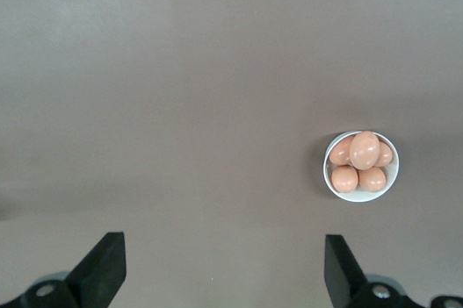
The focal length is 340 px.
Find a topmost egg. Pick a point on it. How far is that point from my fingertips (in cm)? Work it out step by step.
Where the fingertips would meet: at (228, 241), depth ≈ 16.4 cm
Topmost egg: at (365, 146), depth ≈ 51.8 cm
Ahead = object depth − fingertip depth = 51.8 − 16.4 = 35.4 cm
Right of the fingertips ≈ 18.5 cm
Down from the fingertips ≈ -1.6 cm
Total distance = √(ahead² + right² + down²) = √(35.4² + 18.5² + (-1.6)²) = 40.0 cm
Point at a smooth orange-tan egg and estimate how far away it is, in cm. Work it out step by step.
Location: (345, 175)
Edge pixels: (331, 179), (358, 179)
Size in the image = 358 − 331 = 27 px
True size ≈ 4.2 cm
Depth = focal length × true size / size in the image = 340 × 4.2 / 27 = 52.9 cm
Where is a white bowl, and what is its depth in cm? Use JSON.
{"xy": [358, 196], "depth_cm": 56.6}
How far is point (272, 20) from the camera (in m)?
0.530
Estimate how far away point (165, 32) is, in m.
0.534
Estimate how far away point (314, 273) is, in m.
0.633
